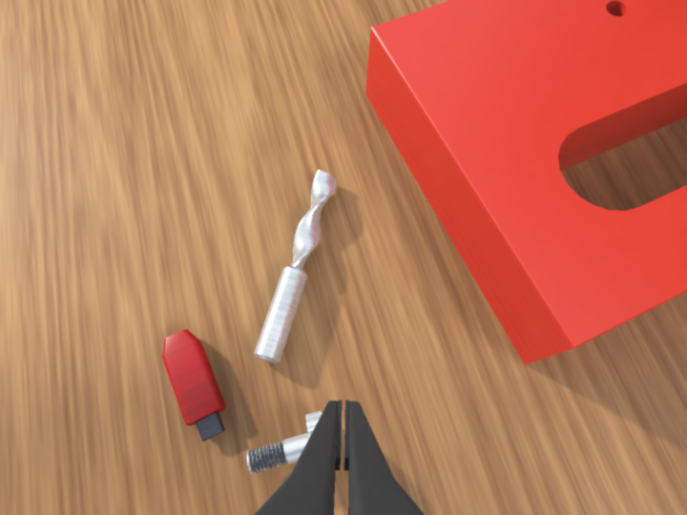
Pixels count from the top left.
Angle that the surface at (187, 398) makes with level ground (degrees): 1
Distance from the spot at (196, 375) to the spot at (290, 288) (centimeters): 4.5
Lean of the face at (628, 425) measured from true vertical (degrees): 90
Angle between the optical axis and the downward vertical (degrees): 21
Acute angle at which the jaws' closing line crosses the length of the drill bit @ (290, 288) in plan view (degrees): 76
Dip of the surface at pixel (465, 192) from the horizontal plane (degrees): 90
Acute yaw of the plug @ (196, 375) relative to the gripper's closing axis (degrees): 62
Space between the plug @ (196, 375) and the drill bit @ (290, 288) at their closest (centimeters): 1.6
